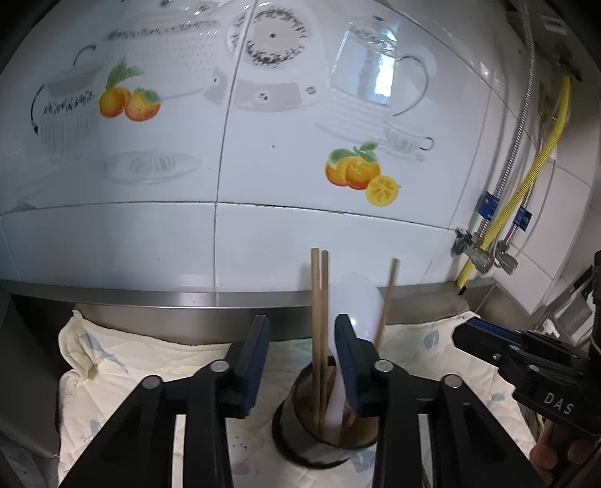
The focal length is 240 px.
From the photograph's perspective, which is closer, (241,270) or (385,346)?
(241,270)

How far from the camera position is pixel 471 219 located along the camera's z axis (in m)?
0.332

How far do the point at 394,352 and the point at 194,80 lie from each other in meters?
0.445

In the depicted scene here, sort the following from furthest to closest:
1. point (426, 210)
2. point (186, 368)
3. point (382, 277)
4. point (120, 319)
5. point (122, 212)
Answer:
1. point (382, 277)
2. point (426, 210)
3. point (186, 368)
4. point (120, 319)
5. point (122, 212)

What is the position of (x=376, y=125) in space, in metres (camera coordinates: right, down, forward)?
(0.077, -0.122, 0.212)

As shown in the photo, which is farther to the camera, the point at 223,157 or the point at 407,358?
the point at 407,358

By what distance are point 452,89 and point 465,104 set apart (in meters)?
0.033

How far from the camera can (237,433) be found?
0.672 ft

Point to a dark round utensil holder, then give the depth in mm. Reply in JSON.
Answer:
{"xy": [292, 427], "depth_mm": 165}

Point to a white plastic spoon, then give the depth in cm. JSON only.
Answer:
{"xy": [359, 300], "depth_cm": 23.4}

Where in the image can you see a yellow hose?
[532, 177]

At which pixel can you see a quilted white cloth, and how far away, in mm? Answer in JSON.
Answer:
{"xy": [128, 361], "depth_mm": 222}

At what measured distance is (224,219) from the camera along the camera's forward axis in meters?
0.223

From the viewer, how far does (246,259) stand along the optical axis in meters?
0.253

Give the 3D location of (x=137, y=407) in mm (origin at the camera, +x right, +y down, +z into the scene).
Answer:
(-54, 52, 50)

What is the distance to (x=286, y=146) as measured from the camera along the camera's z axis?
20.3 centimetres

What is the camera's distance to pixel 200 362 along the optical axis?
0.260m

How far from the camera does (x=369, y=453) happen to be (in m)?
0.203

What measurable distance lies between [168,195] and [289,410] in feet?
0.738

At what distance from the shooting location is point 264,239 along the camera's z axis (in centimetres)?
24.7

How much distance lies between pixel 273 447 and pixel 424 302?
0.329m

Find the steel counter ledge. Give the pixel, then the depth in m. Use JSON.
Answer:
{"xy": [147, 296], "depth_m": 0.227}
